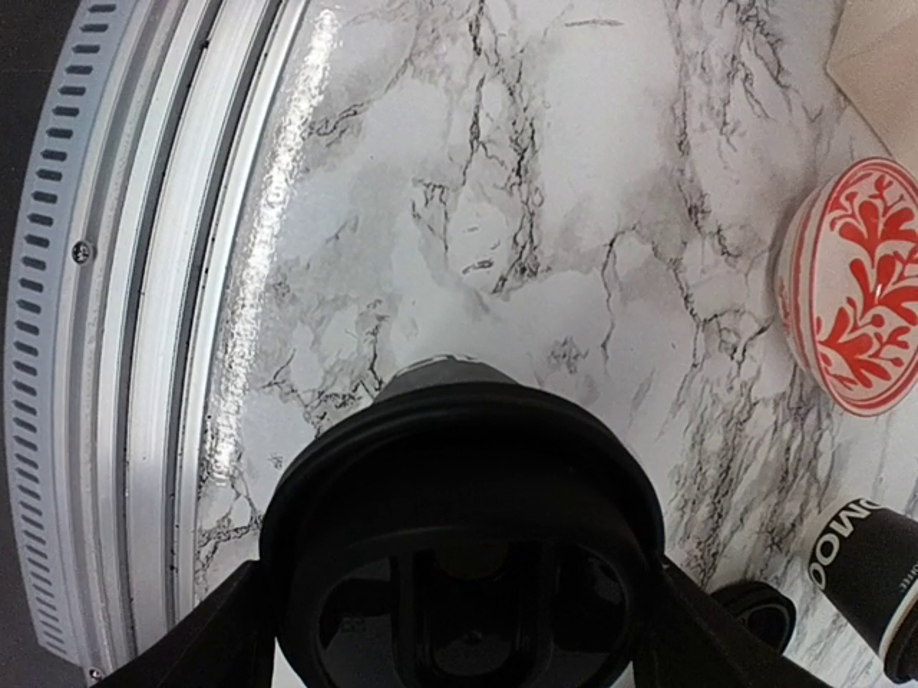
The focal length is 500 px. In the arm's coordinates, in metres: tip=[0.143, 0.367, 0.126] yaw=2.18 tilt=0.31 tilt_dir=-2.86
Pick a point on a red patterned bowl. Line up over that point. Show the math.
Red patterned bowl: pixel (846, 278)
Where the gripper would land: (452, 591)
Offset right in the picture ≈ 0.220 m
Offset up in the picture ≈ 0.065 m
Picture right, in the arm's axes = (cos(yaw), sin(yaw)) = (cos(2.18), sin(2.18)) = (-0.572, 0.820)
Picture up, in the arm's axes = (-sin(yaw), cos(yaw)) = (-0.820, -0.572)
Move = offset right × picture right + offset up × picture up = 0.220 × (-0.572, 0.820) + 0.065 × (-0.820, -0.572) = (-0.179, 0.143) m
Goal = tip + move = (0.143, 0.367) + (-0.179, 0.143) = (-0.036, 0.510) m
Length of the move = √((-0.179)² + 0.143²) = 0.229 m
Already lined up (within 0.02 m)? 0.229 ≥ 0.02, so no
